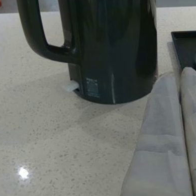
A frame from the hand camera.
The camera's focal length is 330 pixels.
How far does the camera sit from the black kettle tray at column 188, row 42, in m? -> 0.614 metres
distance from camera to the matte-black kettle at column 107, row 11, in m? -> 0.407 metres
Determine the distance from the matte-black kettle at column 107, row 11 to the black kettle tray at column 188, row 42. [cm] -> 26.2 centimetres
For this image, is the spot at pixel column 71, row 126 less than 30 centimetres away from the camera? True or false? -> false
